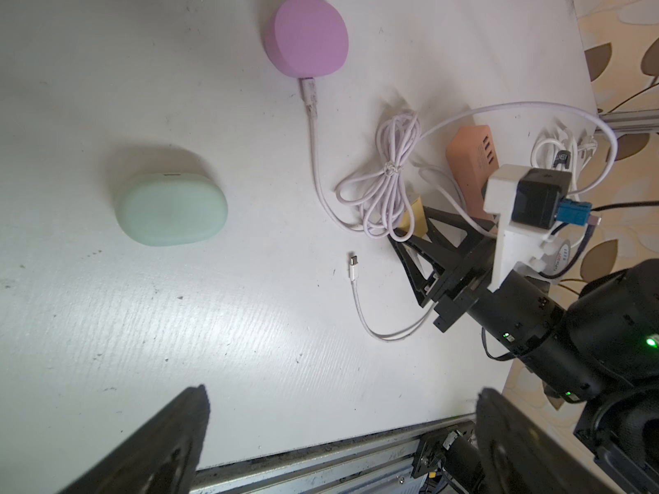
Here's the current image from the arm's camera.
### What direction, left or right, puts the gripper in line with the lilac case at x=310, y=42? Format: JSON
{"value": "left"}

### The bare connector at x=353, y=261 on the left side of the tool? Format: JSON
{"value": false}

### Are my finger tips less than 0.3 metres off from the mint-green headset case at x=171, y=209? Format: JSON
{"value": true}

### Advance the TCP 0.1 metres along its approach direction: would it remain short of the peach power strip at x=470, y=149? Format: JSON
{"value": true}

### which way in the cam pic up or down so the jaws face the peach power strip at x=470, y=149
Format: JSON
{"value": "up"}

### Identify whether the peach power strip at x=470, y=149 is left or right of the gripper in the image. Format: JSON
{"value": "right"}

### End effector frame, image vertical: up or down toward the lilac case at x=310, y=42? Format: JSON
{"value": "up"}

